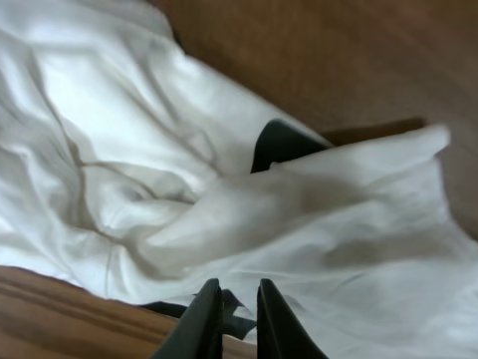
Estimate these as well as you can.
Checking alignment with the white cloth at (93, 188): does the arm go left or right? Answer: Left
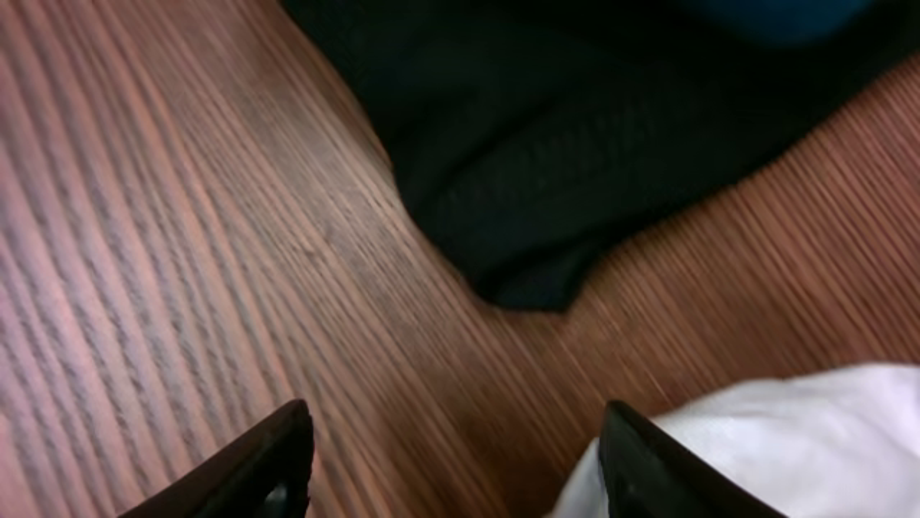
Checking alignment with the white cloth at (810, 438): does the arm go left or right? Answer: Right
